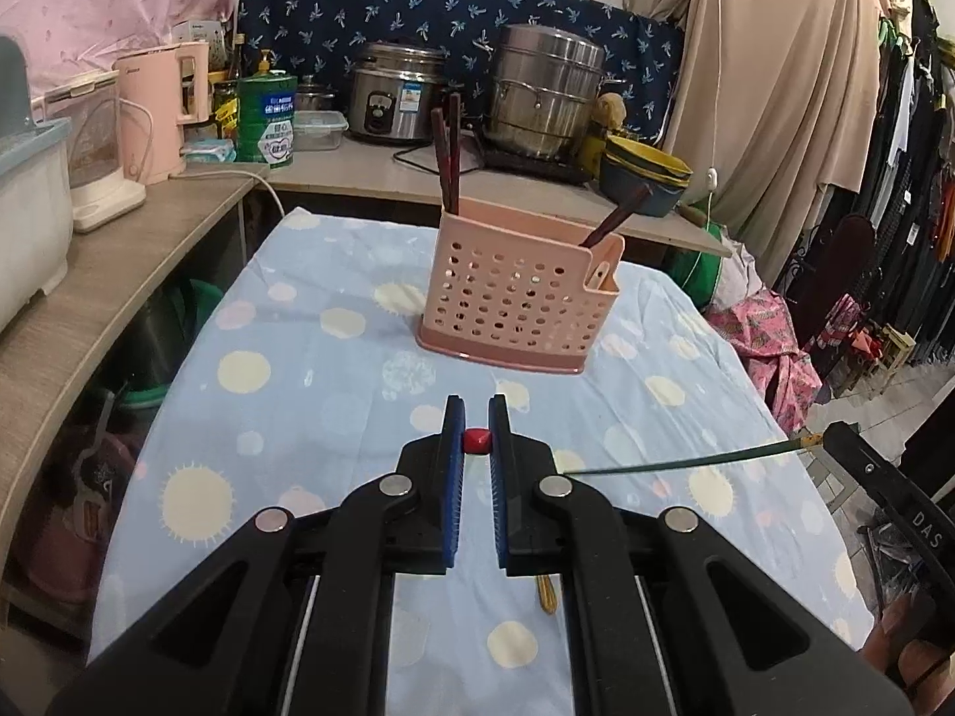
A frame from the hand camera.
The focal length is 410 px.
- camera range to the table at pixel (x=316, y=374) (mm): 348
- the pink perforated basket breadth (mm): 179
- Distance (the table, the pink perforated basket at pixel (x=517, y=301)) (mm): 199
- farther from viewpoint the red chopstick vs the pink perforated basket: pink perforated basket
